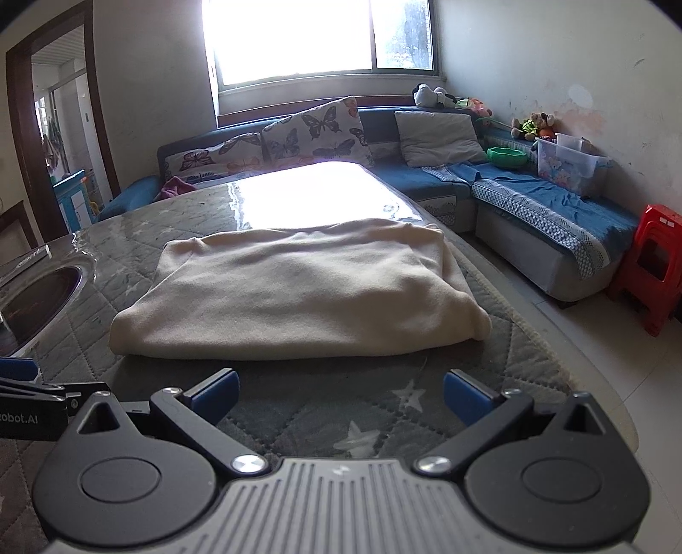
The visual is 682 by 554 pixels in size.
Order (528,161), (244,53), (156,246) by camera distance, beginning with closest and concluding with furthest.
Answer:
1. (156,246)
2. (528,161)
3. (244,53)

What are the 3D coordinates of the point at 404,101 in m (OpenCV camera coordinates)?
(0.531, -1.608, 2.237)

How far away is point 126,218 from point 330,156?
146.5cm

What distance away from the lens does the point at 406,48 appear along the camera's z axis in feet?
7.618

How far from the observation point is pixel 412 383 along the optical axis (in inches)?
7.16

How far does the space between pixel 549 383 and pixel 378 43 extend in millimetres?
3196

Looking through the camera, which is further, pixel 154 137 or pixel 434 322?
pixel 154 137

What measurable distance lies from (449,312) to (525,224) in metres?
1.338

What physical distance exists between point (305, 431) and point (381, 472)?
0.117 meters

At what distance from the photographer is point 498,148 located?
1.733 meters

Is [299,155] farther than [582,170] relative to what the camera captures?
Yes

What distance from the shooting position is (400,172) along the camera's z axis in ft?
5.632

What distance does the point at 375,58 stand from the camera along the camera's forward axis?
2320mm

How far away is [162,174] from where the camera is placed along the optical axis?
5.348 ft

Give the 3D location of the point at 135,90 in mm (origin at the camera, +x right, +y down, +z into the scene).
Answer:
(-1336, -1330, 1410)

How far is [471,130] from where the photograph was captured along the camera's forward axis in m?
1.896

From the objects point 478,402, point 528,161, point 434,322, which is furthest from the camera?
point 528,161

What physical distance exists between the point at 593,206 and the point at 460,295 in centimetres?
160.7

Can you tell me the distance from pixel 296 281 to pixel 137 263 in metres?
0.264

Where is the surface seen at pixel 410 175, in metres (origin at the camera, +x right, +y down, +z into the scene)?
(0.392, -0.668, 1.659)

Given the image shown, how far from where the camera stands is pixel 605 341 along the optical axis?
3.202ft

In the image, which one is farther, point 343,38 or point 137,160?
point 343,38

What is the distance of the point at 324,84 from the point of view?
227.1 centimetres
